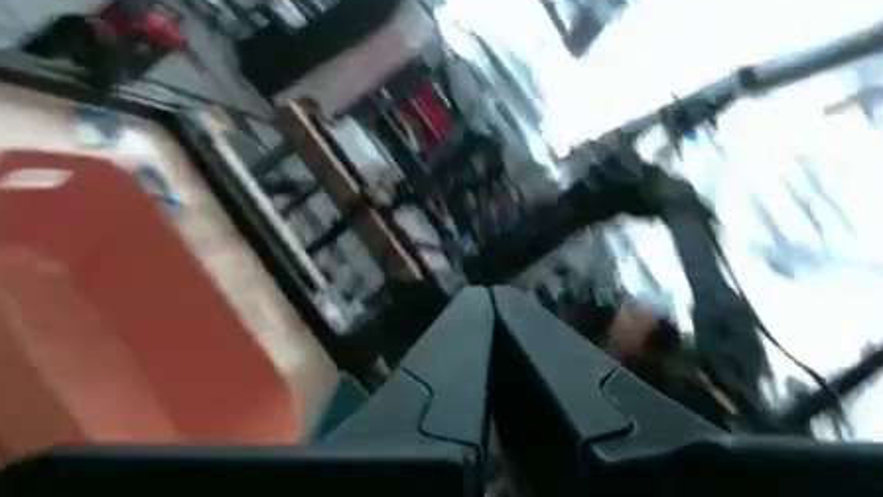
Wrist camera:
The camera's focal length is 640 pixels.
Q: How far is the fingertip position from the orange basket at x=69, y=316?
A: About 37.3cm.
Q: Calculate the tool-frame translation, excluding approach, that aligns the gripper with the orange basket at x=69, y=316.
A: 23.8cm to the left, 14.3cm down.
